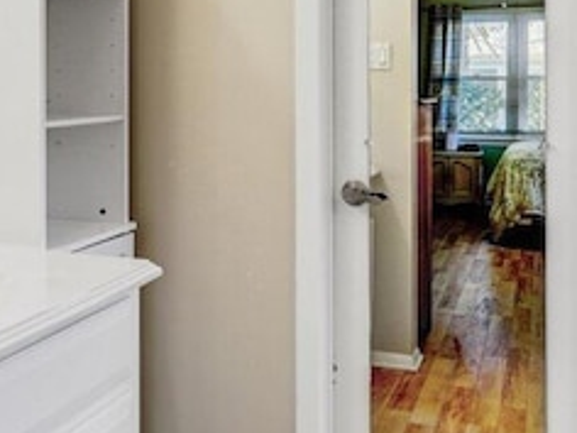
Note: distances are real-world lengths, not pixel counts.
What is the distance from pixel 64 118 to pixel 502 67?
1.06 metres

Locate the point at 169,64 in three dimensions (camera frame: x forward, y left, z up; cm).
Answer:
(188, 31, 40)

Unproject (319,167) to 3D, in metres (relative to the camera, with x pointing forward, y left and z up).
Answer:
(1.76, -0.07, 0.12)

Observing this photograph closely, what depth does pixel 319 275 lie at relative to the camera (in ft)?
5.95

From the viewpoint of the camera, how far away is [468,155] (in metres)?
1.79

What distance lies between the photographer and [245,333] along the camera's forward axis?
75.7 inches

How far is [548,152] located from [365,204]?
448 millimetres

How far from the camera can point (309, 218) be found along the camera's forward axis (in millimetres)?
1789

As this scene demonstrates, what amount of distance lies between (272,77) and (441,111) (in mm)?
421

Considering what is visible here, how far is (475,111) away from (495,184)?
0.60ft

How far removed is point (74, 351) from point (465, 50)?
1107 millimetres

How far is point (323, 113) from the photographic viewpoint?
1758 mm

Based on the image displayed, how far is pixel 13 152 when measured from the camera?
1.58 metres

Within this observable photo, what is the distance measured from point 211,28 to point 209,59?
8 cm

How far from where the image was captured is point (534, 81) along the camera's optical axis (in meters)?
1.68

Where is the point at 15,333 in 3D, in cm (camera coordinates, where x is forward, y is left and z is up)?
(102, 36, -15)

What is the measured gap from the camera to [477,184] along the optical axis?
70.9 inches

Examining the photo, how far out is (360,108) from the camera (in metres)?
1.80
